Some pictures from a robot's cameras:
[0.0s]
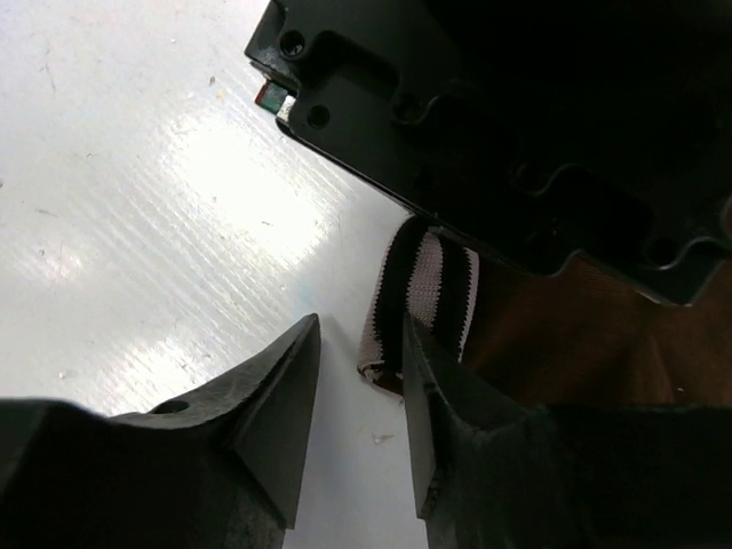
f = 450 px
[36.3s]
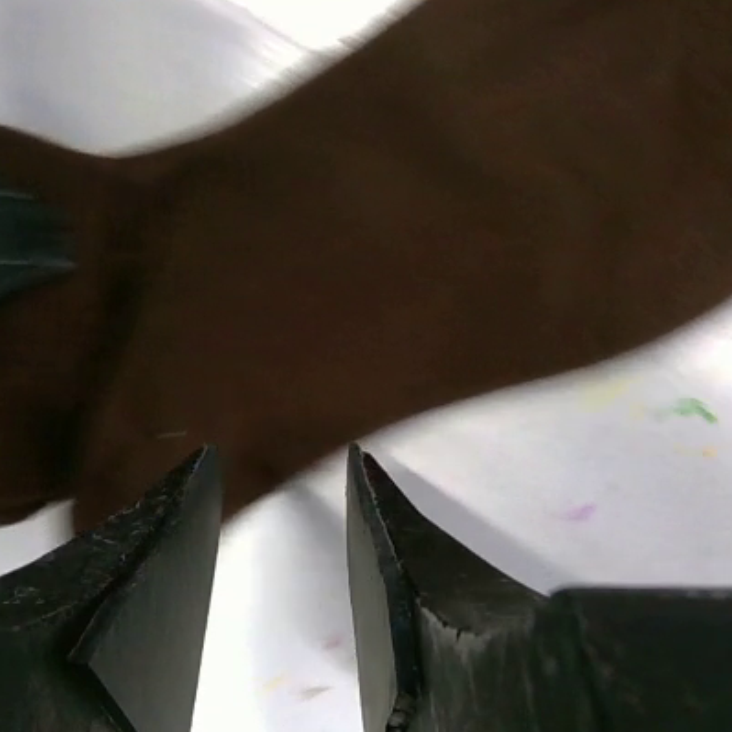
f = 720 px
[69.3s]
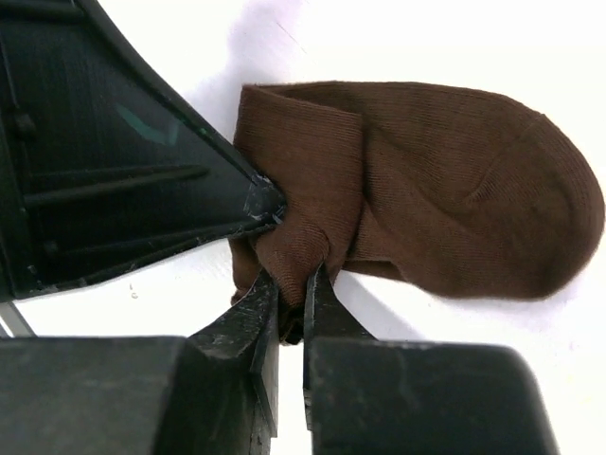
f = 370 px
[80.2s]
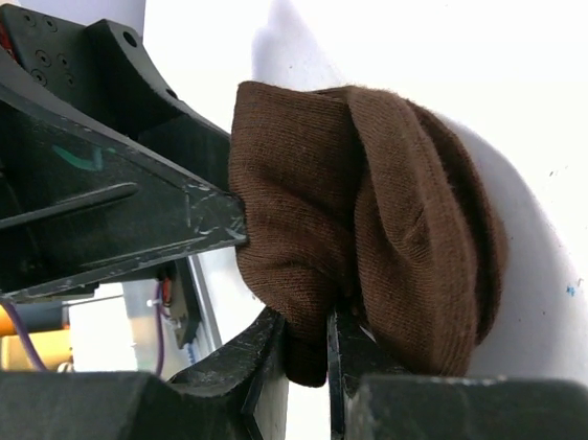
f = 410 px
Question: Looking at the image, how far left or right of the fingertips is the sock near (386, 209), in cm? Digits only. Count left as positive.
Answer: -2.1

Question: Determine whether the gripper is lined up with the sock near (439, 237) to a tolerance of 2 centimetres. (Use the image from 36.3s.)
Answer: Nope

